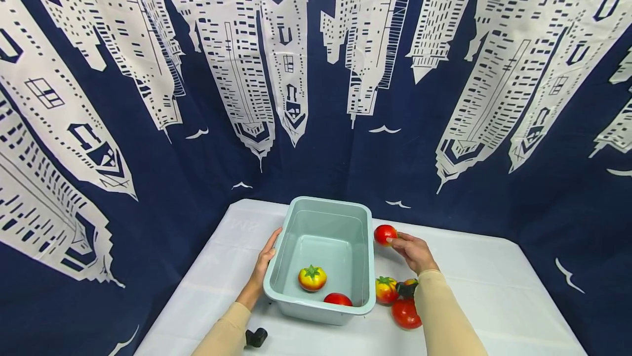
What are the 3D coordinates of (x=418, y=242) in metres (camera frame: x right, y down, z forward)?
(0.276, 0.182, 0.599)

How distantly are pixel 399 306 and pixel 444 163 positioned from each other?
43.3 centimetres

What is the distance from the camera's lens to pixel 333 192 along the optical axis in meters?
0.783

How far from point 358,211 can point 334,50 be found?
1.475 ft

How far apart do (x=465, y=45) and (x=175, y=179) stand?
71.4 cm

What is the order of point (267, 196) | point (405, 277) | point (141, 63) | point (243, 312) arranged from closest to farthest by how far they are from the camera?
point (141, 63) < point (243, 312) < point (405, 277) < point (267, 196)

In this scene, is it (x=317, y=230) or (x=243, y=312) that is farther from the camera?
(x=317, y=230)

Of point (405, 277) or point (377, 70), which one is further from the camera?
point (405, 277)

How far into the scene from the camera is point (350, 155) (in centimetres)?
68.9

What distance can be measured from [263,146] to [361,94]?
33.2 centimetres

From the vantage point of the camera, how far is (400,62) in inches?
19.64

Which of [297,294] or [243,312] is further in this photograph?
[297,294]

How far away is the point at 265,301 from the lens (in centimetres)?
61.2

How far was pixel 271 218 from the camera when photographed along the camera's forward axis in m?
0.861

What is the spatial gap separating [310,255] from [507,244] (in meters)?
0.662

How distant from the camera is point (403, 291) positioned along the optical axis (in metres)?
0.523

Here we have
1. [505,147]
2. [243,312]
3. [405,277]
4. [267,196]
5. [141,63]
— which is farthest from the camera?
[267,196]

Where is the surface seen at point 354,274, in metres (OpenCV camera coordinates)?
(0.128, 0.305, 0.672)

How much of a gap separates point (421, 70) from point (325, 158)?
33.7 centimetres

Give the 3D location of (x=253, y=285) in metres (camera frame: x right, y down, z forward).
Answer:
(-0.124, 0.261, 0.518)

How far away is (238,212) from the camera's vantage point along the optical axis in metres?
0.863

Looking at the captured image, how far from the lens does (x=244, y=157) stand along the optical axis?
0.792 meters

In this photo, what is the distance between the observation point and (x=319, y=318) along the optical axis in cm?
57.3
